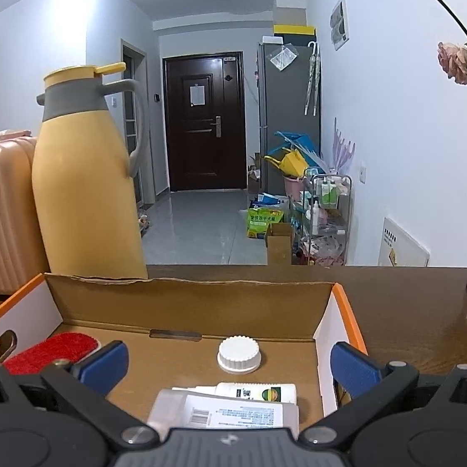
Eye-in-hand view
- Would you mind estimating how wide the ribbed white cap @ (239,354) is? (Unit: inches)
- 1.6 inches
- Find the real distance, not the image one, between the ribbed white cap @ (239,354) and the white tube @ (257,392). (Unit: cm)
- 4.4 centimetres
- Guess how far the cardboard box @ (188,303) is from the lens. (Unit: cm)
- 31.0 centimetres
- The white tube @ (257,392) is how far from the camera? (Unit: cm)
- 24.2 centimetres
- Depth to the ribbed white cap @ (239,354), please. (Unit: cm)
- 27.6 centimetres
